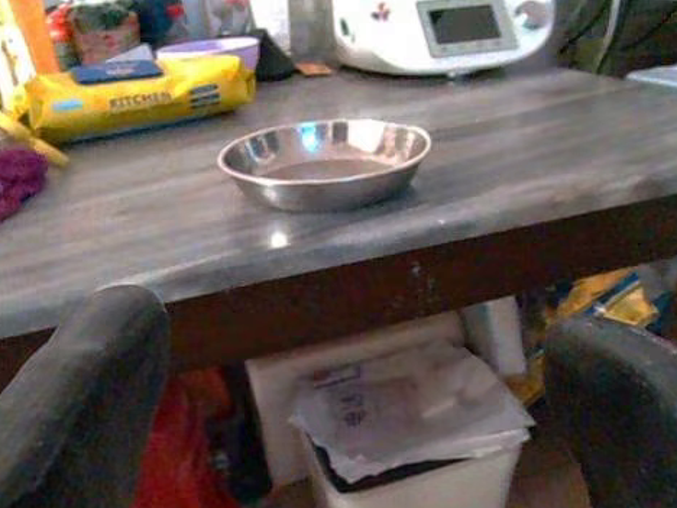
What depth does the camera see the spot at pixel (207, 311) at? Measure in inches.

Roughly 13.5 in from the viewpoint.

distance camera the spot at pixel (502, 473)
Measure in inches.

It's about 33.5 in away.

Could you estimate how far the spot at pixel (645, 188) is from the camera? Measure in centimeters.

41.6 cm from the camera.

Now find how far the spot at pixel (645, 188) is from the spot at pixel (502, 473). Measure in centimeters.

My estimate is 57.1 cm.

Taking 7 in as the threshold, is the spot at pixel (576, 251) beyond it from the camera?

yes

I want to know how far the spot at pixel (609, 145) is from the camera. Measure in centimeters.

It's 48.3 cm away.

